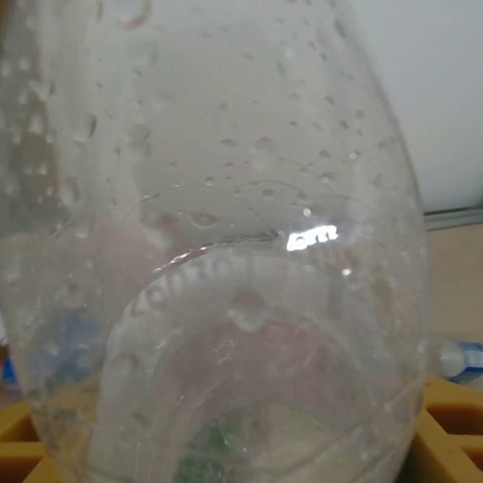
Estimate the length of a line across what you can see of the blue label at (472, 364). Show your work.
Real span ≈ 5.9 cm
Endpoints: (469, 380), (478, 343)
Span in pixels = √((478 − 469)² + (380 − 343)²) = 38 px
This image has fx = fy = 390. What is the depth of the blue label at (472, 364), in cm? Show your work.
Depth = focal length × real span / span in pixels = 390 × 5.9 / 38 = 60.6 cm
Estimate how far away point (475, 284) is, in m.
0.765
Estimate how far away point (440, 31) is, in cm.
59.3
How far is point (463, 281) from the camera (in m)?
0.764
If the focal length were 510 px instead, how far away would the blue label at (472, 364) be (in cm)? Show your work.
Depth = focal length × real span / span in pixels = 510 × 5.9 / 38 = 79.2 cm
